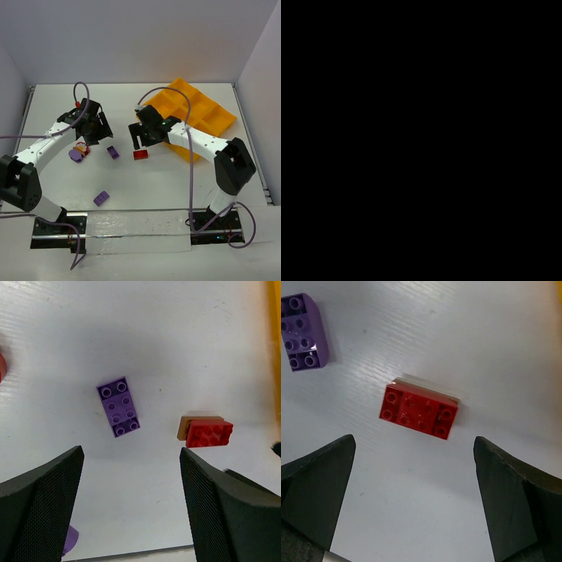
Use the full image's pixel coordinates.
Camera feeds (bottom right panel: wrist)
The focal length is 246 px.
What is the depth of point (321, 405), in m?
0.253
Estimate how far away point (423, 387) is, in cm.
22.9
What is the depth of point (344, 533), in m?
0.305
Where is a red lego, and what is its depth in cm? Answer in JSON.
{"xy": [418, 411], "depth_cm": 20.6}
